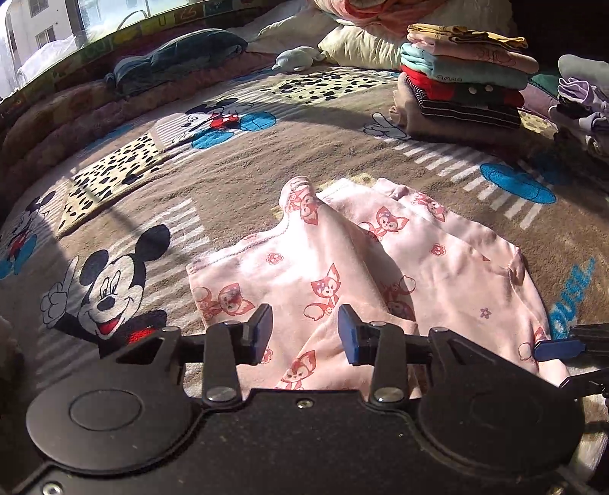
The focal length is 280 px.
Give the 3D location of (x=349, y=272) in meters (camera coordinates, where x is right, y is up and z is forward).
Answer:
(0.034, -0.022, 0.223)

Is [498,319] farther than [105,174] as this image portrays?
No

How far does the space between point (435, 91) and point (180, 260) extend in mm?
436

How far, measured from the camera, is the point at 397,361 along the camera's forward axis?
2.98 inches

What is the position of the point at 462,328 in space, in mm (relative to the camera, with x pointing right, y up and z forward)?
(129, -69, 202)

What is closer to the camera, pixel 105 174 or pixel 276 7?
pixel 105 174

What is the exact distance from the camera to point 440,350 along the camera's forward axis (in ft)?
0.266

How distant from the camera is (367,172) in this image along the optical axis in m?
0.373

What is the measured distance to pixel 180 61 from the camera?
847mm

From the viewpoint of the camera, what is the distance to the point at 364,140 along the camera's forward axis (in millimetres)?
431

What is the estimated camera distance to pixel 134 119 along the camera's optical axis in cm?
79.7

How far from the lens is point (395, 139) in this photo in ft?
1.386

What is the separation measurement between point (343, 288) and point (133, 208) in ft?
1.179

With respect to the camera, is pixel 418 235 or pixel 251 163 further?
pixel 251 163

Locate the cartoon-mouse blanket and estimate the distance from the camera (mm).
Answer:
(228, 182), 388 mm

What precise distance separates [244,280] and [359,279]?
11.0 centimetres

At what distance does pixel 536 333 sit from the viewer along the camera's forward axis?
181 millimetres
